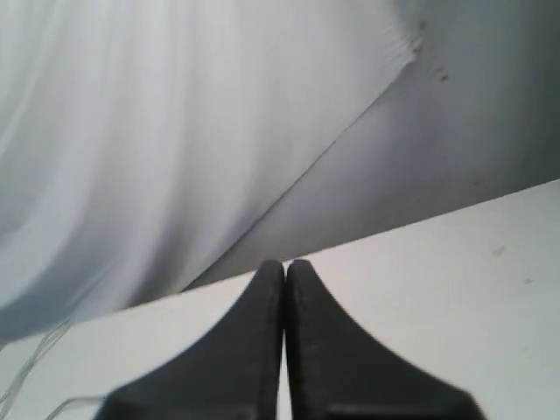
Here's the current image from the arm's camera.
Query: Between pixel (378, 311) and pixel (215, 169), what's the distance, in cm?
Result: 38 cm
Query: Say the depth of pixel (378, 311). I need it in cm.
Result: 56 cm
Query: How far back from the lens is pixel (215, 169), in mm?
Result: 775 mm
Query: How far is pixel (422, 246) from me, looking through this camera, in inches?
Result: 25 in
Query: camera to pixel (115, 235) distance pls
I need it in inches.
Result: 34 in
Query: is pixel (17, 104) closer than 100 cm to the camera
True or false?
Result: True
